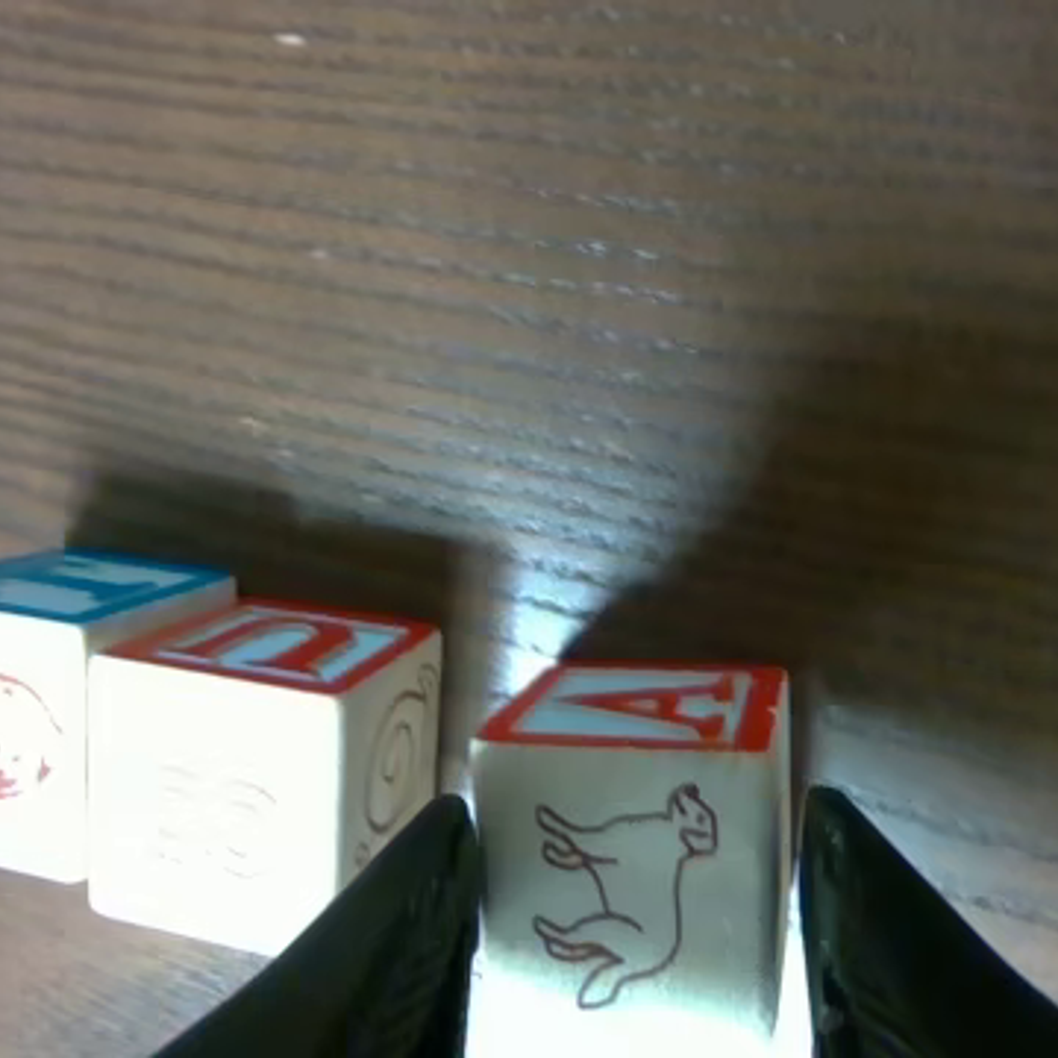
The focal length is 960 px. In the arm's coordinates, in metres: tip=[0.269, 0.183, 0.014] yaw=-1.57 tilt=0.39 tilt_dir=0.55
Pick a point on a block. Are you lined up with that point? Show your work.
Block: at (265, 706)
Spot straight below the gripper: (618, 875)
Offset right in the picture ≈ -0.037 m
Offset up in the picture ≈ 0.016 m
Picture right, in the arm's axes = (cos(yaw), sin(yaw)) = (cos(-1.57), sin(-1.57)) = (0.001, -1.000)
Picture up, in the arm's axes = (-sin(yaw), cos(yaw)) = (1.000, 0.001)
Move = offset right × picture right + offset up × picture up = -0.037 × (0.001, -1.000) + 0.016 × (1.000, 0.001) = (0.016, 0.037) m
Goal = tip + move = (0.269, 0.183) + (0.016, 0.037) = (0.285, 0.220) m
Distance to move = √(0.016² + 0.037²) = 0.040 m
Lined up (within 0.02 m)? 0.040 ≥ 0.02, so no
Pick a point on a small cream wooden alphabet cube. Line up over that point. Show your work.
Small cream wooden alphabet cube: at (633, 765)
Spot straight below the gripper: (618, 875)
Offset right in the picture ≈ 0.003 m
Offset up in the picture ≈ 0.015 m
Picture right, in the arm's axes = (cos(yaw), sin(yaw)) = (cos(-1.57), sin(-1.57)) = (0.001, -1.000)
Picture up, in the arm's axes = (-sin(yaw), cos(yaw)) = (1.000, 0.001)
Move = offset right × picture right + offset up × picture up = 0.003 × (0.001, -1.000) + 0.015 × (1.000, 0.001) = (0.015, -0.003) m
Goal = tip + move = (0.269, 0.183) + (0.015, -0.003) = (0.284, 0.180) m
Distance to move = √(0.015² + (-0.003)²) = 0.015 m
Lined up before the move (within 0.02 m)? 0.015 < 0.02, so yes
